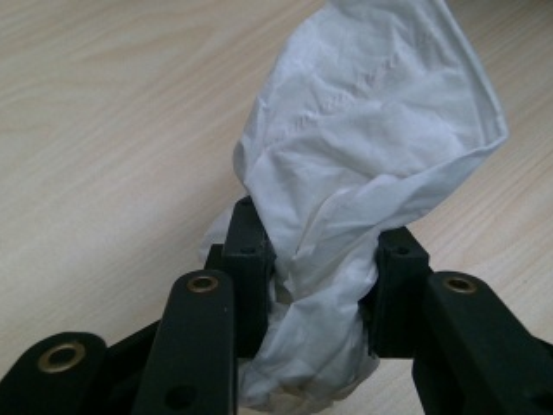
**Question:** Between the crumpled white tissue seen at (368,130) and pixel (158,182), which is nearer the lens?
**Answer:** The crumpled white tissue seen at (368,130).

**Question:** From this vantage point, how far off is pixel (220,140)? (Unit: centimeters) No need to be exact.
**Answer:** 18 cm.

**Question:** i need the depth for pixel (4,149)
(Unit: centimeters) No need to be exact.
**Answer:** 17 cm.

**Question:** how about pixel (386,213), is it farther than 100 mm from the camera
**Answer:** No.

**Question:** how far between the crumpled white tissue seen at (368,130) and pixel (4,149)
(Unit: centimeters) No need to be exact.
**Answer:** 17 cm.

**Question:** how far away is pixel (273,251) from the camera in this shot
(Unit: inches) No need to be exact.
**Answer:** 4 in.

